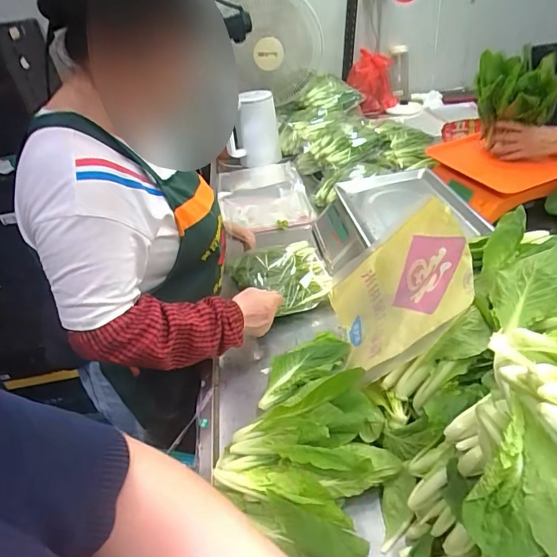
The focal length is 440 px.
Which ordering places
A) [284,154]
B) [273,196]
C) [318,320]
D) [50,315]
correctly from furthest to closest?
[50,315] > [284,154] > [273,196] > [318,320]

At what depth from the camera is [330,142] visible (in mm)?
1217

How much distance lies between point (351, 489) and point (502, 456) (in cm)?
24.8

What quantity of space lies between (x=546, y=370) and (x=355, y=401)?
30.7 cm

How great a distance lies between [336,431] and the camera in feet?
1.96

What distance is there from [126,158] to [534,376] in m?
0.59

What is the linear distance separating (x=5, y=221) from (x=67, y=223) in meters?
1.14

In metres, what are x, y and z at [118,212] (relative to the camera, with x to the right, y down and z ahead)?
(-0.223, -0.093, 0.613)

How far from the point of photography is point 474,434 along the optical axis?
1.564 feet

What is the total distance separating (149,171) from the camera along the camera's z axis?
686 millimetres

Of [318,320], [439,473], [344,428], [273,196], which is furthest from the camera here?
[273,196]

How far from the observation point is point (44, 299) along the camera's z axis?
166.1 cm

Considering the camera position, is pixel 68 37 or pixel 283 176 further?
pixel 283 176

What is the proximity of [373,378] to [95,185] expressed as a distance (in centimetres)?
47.8

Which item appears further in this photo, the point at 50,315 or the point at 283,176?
the point at 50,315

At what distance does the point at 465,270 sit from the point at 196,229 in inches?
16.69

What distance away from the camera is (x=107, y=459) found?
30.9 centimetres

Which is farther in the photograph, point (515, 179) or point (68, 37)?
point (515, 179)

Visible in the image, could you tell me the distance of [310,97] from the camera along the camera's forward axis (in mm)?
1503

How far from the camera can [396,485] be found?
56.6 cm

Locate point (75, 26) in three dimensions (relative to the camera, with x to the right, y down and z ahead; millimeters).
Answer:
(-284, -353, 615)

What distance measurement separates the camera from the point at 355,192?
3.534 ft

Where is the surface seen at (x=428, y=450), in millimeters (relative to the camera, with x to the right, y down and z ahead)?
(187, 213, 546)
